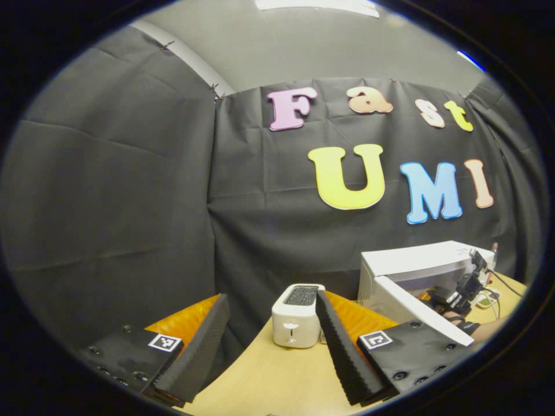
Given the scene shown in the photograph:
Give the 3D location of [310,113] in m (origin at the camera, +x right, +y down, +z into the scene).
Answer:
(0.183, -0.584, 0.877)

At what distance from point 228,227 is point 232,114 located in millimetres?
790

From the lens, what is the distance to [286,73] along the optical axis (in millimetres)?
1975

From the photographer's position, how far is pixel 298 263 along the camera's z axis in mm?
774

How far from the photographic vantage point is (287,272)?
2.584 ft

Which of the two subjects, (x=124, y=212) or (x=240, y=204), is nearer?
(x=124, y=212)

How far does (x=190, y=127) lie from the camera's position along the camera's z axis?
2.652ft

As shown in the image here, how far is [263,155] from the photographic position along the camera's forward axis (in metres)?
0.881

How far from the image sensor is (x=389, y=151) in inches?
29.04

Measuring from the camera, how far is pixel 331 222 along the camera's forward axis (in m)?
0.770

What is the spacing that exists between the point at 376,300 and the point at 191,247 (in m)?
0.732

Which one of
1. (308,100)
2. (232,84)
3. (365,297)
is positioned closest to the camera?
(365,297)

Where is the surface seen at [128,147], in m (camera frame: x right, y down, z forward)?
(-0.534, -0.254, 0.474)

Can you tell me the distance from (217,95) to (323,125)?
2.893ft

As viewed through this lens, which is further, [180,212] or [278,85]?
[278,85]

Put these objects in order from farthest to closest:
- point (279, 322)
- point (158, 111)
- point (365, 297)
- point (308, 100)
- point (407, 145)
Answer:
point (308, 100), point (407, 145), point (158, 111), point (365, 297), point (279, 322)

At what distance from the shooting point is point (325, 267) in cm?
74.5

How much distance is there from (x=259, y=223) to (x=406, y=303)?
69.5 centimetres

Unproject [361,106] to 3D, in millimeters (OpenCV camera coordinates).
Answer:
(472, -645, 807)

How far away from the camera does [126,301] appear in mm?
377

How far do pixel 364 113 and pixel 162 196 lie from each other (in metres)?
1.075

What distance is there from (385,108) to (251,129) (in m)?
0.781

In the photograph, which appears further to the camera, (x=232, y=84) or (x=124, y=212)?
(x=232, y=84)
